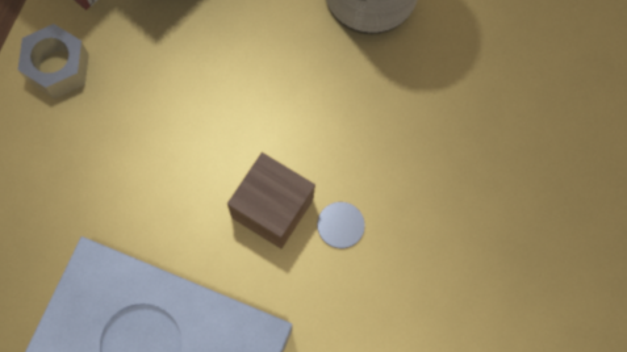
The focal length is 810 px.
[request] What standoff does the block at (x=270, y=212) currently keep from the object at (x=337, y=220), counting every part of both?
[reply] roughly 0.7 centimetres
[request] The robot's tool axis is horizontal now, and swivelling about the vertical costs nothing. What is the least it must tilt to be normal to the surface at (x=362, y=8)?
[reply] roughly 0°
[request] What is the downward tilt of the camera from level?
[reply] roughly 74°
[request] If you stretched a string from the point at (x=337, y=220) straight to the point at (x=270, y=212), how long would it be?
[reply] roughly 4.6 centimetres
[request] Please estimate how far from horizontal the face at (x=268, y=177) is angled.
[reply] roughly 0°
